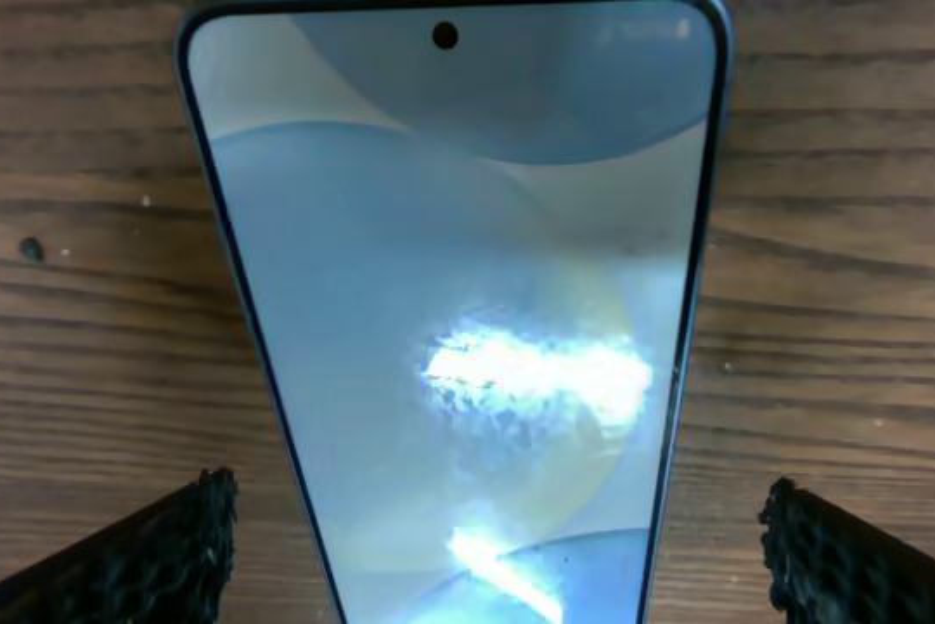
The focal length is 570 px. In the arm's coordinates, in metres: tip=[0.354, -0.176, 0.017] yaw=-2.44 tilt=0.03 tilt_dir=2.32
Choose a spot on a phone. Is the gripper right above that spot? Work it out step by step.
Phone: at (459, 148)
Where the gripper would land: (500, 447)
Error right in the picture ≈ -0.005 m
Error up in the picture ≈ 0.057 m
Picture right, in the arm's axes = (cos(yaw), sin(yaw)) = (cos(-2.44), sin(-2.44)) = (-0.764, -0.645)
Picture up, in the arm's axes = (-sin(yaw), cos(yaw)) = (0.645, -0.764)
Move = error right * picture right + error up * picture up = -0.005 * (-0.764, -0.645) + 0.057 * (0.645, -0.764) = (0.041, -0.040) m
Goal = tip + move = (0.354, -0.176) + (0.041, -0.040) = (0.395, -0.216) m
Distance to move = sqrt(0.041^2 + (-0.040)^2) = 0.057 m
Lined up (within 0.02 m)? 0.057 >= 0.02, so no
